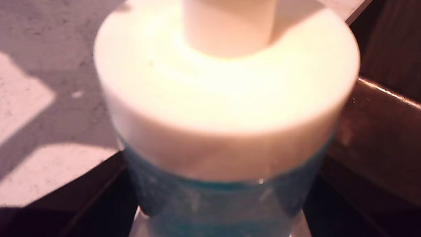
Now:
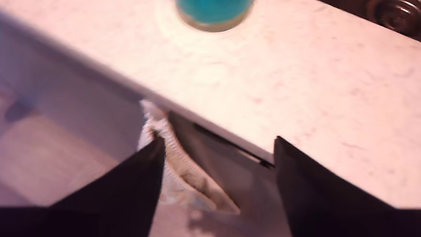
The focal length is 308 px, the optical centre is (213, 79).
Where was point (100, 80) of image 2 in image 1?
out of view
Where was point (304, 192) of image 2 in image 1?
on the gripper
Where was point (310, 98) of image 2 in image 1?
out of view
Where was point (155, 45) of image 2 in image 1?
out of view
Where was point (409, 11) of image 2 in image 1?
out of view
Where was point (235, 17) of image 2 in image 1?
out of view
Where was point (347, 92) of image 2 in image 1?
out of view
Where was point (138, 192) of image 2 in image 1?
on the gripper
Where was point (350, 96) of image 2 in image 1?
out of view
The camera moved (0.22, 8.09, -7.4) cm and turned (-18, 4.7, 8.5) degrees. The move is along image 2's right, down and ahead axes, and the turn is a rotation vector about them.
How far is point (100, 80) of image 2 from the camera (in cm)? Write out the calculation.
Same point in image 1: out of view, so can't triangulate
Depth ≈ 23.9 cm
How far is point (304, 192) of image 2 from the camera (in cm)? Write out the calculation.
Same point in image 1: it moves with the camera, so can't triangulate
Depth ≈ 9.8 cm
